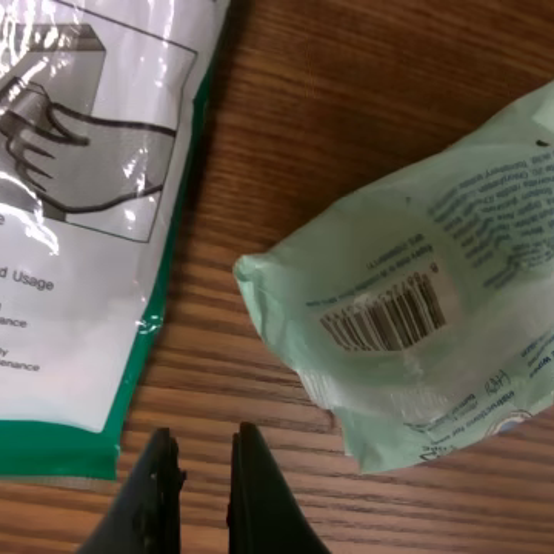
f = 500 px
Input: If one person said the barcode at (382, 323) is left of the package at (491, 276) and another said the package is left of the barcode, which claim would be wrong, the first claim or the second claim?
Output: the second claim
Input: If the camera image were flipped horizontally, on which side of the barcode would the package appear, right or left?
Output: left
